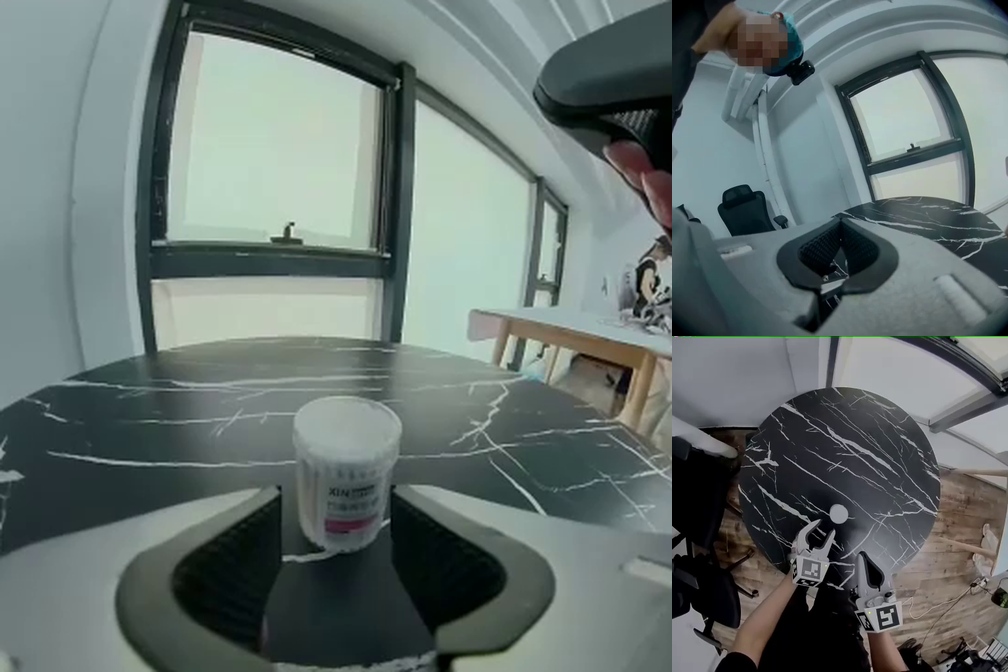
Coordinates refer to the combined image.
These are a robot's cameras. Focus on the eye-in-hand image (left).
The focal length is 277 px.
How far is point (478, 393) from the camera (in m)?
0.357
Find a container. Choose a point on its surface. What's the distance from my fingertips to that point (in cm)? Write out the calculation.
Where the fingertips would meet: at (354, 481), depth ≈ 11.0 cm
Container: at (347, 474), depth ≈ 12.0 cm
Ahead = object depth - fingertip depth = 12.0 - 11.0 = 1.0 cm
Right of the fingertips ≈ -0.2 cm
Down from the fingertips ≈ 0.2 cm
Straight-line distance = sqrt(ahead^2 + right^2 + down^2) = sqrt(1.0^2 + (-0.2)^2 + 0.2^2) = 1.0 cm
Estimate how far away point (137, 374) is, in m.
0.370
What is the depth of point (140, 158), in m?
0.515
